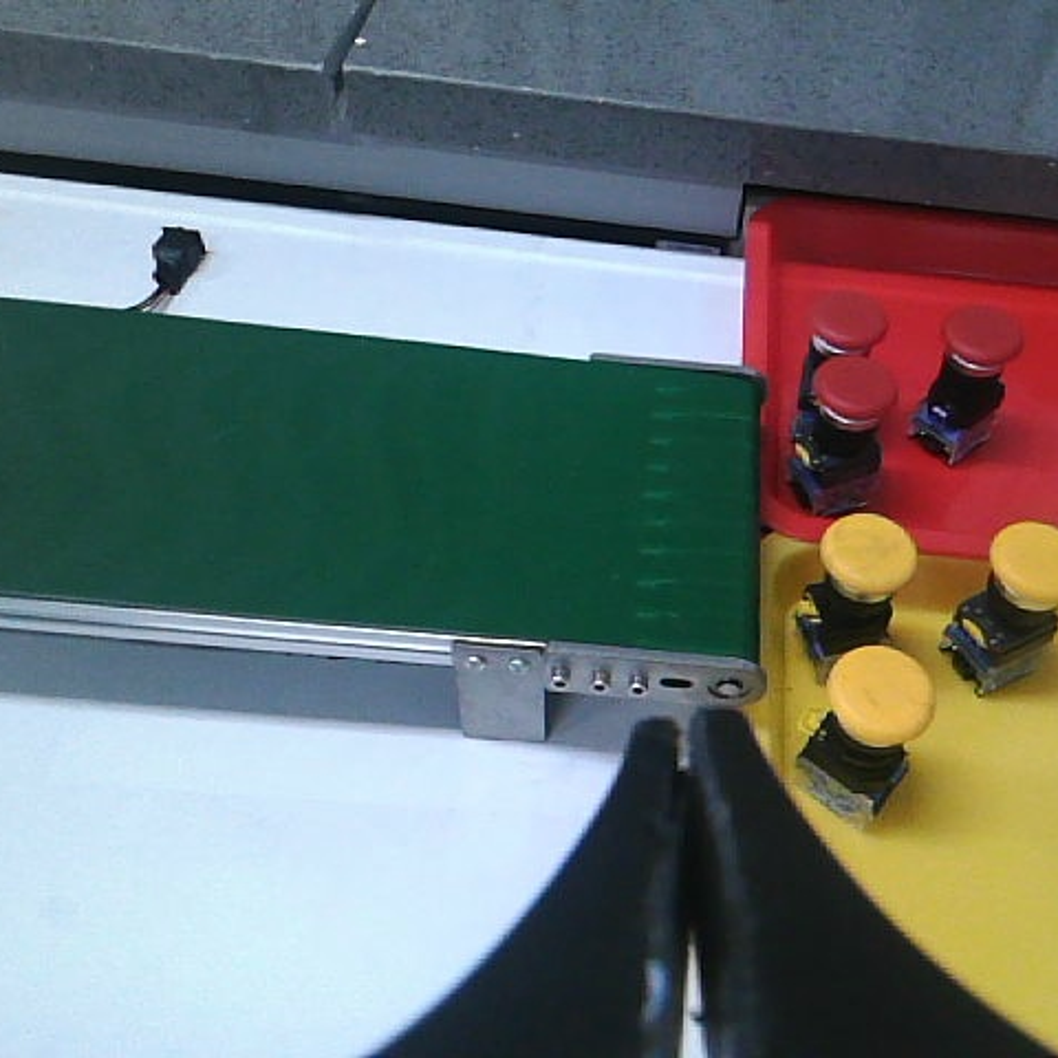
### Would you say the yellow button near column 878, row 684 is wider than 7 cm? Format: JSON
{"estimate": false}

